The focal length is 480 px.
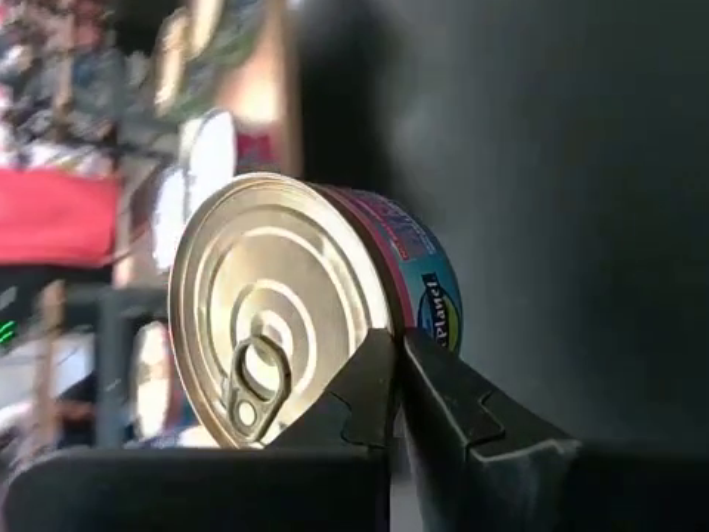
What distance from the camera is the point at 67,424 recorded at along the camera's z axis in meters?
2.588

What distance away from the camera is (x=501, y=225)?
8.49 inches

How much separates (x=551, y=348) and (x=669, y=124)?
0.091 meters

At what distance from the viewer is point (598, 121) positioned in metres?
0.182

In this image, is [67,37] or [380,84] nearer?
[380,84]

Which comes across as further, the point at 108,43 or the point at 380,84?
the point at 108,43

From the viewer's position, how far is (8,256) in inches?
122.07

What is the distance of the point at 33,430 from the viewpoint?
249.1cm

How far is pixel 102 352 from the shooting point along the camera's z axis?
2621 millimetres

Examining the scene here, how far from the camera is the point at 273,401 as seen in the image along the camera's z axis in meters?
0.130

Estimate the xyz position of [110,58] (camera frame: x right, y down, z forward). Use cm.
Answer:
(-178.4, -151.4, 348.2)

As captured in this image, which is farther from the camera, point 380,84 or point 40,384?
point 40,384

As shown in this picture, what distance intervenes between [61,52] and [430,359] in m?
4.081

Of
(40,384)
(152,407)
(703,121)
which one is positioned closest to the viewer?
(703,121)

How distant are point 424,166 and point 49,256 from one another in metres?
3.710

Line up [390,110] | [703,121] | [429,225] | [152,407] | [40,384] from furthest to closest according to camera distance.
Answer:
[40,384], [152,407], [390,110], [429,225], [703,121]

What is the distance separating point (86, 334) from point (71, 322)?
3.97 inches

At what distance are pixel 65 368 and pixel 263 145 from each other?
9.246 feet

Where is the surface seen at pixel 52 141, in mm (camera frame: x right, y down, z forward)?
(-2129, -880, 3356)

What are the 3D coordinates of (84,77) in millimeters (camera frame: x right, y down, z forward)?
(-1943, -1358, 3437)

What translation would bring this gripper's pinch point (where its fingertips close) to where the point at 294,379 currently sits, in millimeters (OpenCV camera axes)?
(-26, 10, 20)

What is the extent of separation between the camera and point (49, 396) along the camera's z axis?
252.2cm

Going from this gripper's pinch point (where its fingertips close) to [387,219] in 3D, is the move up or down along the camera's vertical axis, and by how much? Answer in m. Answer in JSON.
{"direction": "up", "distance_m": 0.032}

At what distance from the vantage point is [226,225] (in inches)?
5.60

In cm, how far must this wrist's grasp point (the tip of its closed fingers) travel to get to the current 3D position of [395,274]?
1.9

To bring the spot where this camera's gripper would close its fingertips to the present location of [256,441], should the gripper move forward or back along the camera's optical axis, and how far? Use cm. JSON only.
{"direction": "forward", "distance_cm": 2.5}

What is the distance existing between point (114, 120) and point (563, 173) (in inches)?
157.09
